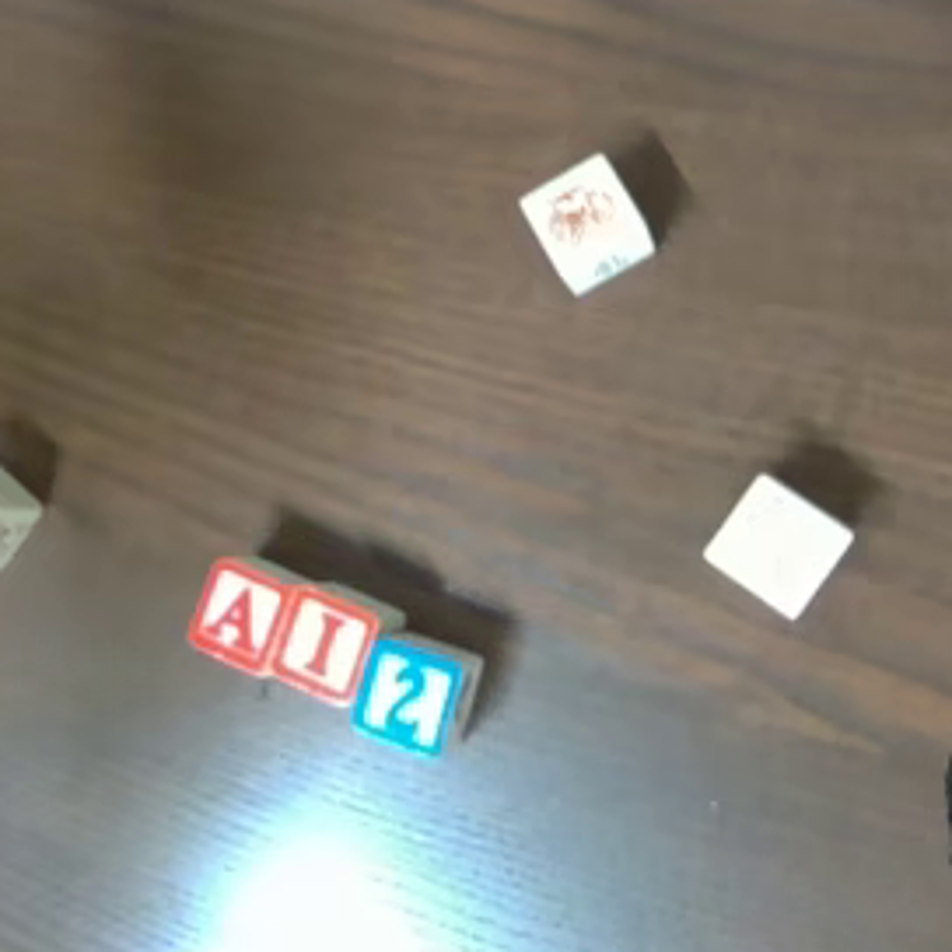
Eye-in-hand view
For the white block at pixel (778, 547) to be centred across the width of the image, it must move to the left.
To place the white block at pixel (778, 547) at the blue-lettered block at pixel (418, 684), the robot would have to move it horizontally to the left in the image.
